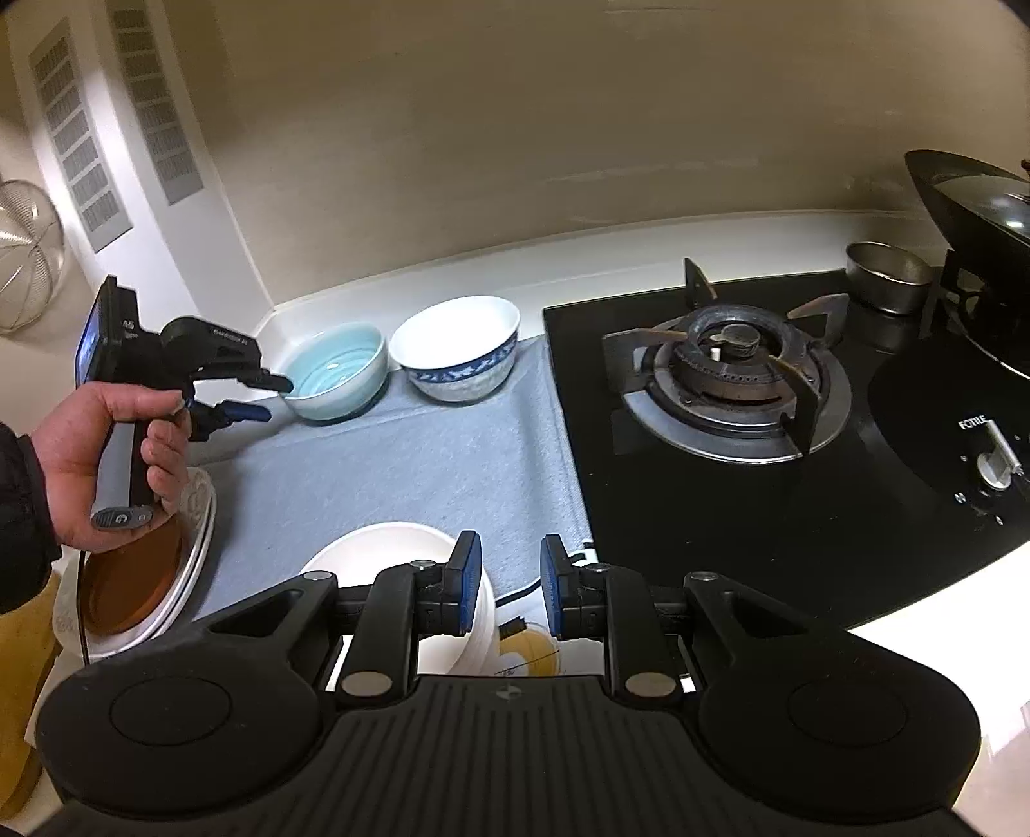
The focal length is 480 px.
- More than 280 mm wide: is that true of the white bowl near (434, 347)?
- No.
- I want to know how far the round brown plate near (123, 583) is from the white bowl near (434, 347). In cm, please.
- 37.8 cm.
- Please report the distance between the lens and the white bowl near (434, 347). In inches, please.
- 17.7 in.
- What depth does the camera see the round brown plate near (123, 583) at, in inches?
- 12.7 in.
